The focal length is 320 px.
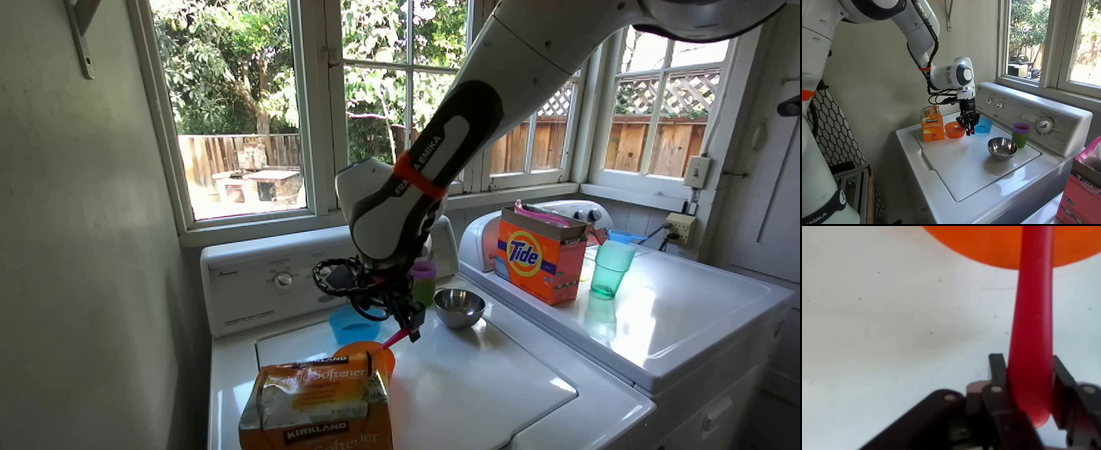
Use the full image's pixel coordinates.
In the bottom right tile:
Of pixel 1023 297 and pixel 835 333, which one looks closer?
pixel 1023 297

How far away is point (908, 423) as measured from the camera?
0.345 ft

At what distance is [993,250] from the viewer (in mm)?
160

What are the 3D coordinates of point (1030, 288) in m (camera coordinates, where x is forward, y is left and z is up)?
(0.137, -0.034, 0.021)

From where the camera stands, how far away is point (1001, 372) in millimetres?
144

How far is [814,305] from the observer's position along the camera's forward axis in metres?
0.230

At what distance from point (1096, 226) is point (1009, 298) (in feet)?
0.217

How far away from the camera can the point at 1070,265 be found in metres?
0.184

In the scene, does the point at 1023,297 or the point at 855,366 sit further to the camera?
the point at 855,366

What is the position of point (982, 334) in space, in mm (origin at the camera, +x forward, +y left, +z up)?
(219, -22, 3)

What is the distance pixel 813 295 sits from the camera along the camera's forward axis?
8.89 inches

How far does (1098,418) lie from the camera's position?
9.9cm

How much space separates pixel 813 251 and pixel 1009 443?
178 millimetres

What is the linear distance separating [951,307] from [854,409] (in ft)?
0.455

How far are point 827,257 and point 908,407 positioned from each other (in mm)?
135

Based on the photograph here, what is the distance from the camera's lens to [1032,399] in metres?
0.138

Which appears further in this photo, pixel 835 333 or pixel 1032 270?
pixel 835 333

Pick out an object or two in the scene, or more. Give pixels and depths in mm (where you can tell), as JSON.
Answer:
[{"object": "red utensil", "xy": [1033, 309], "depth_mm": 137}, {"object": "orange bowl", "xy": [962, 231]}]
